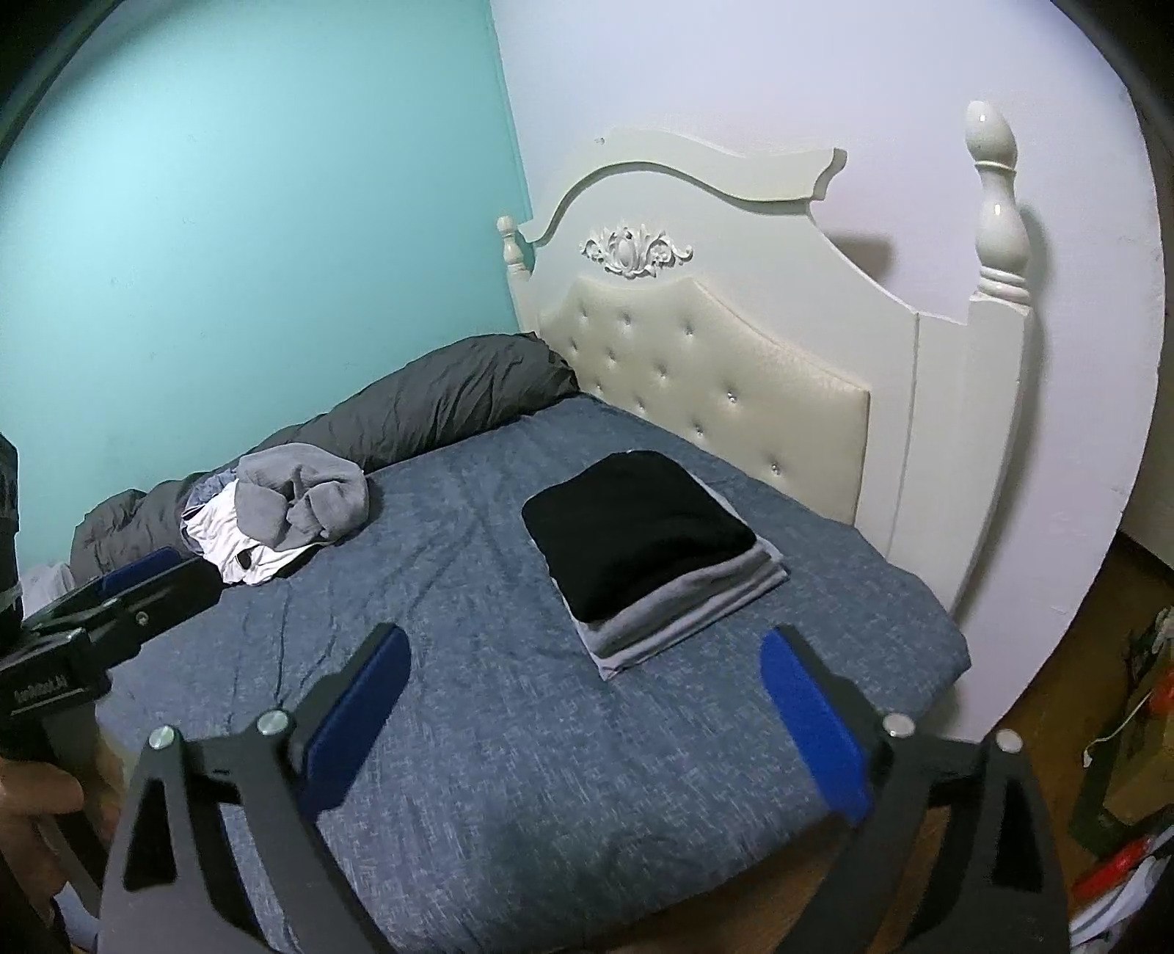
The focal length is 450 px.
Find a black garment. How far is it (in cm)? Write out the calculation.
Pixel: (629, 525)
Opposite edges: (548, 565), (706, 490)
Size in the image = √((706 − 548)² + (565 − 490)²) = 175 px
Physical size ≈ 22.2 cm
Distance = focal length × physical size ÷ size in the image = 450 × 22.2 ÷ 175 = 57.1 cm
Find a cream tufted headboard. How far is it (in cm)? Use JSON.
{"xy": [687, 282], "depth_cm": 69.1}
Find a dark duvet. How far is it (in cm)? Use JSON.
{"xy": [527, 803], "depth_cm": 39.1}
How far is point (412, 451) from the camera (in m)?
1.140
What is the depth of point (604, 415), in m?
1.084
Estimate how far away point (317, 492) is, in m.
0.868
